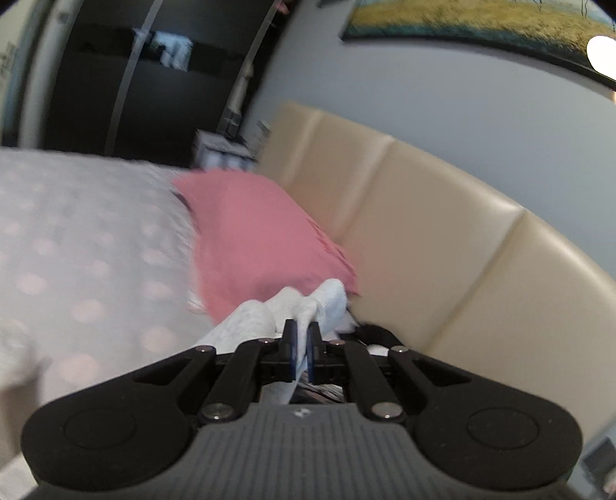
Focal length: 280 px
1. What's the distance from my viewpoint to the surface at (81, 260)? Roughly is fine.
Depth: 0.60 m.
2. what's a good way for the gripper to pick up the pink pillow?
pinch a corner gently and lift
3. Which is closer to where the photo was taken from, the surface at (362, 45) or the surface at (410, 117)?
Should be the surface at (410, 117).
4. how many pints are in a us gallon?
there are 8 pints in a us gallon.
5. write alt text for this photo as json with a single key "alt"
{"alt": "a black gripper holding a piece of white cloth over a bed with a pink pillow and a cream padded headboard"}
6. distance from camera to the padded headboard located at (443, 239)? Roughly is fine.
Roughly 0.65 m.
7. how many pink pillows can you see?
just one
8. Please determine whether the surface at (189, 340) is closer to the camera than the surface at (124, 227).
yes
